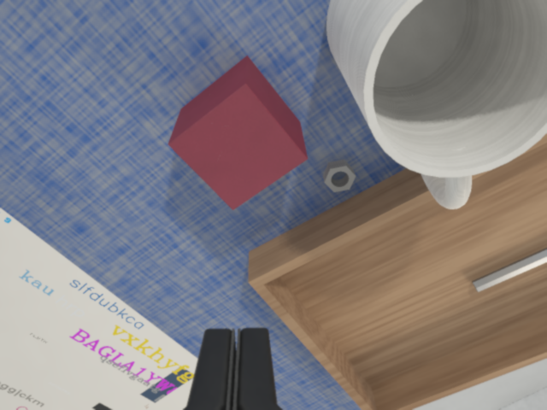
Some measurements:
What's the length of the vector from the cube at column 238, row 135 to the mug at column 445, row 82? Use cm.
Roughly 10.5 cm
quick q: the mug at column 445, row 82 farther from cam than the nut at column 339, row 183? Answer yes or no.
No
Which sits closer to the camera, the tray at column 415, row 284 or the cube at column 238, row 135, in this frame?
The cube
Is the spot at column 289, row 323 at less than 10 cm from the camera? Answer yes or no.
No
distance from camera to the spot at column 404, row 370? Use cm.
Roughly 37.7 cm
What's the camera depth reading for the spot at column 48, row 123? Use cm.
Roughly 25.9 cm
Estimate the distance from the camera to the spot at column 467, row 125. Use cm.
Roughly 19.5 cm
